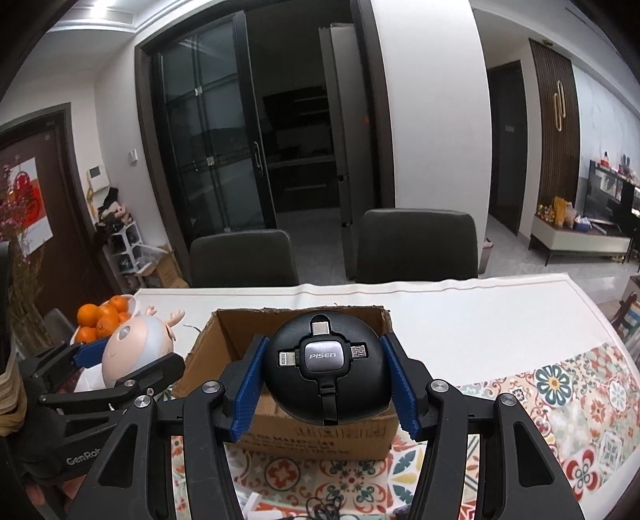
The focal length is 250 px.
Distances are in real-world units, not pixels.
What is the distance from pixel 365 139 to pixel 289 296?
1.143 m

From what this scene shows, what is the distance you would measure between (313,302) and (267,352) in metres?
0.450

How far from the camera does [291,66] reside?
2261 millimetres

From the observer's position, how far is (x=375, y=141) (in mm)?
1188

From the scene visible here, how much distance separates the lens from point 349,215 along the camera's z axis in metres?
1.593

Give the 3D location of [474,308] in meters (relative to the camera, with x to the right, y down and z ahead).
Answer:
(0.322, 0.071, 0.456)

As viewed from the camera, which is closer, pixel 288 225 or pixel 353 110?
pixel 353 110

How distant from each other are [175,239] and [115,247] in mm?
538

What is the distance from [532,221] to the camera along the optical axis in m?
1.844

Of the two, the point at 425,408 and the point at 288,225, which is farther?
the point at 288,225

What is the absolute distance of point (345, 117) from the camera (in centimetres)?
122.7

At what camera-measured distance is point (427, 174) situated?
1.149 m

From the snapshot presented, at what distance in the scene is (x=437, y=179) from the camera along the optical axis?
115.3cm

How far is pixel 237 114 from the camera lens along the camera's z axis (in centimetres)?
115.8

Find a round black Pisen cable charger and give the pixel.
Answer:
[327, 372]

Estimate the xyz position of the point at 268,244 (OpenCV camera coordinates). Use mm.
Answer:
(-151, -85, 661)

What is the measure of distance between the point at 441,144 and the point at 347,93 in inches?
24.09
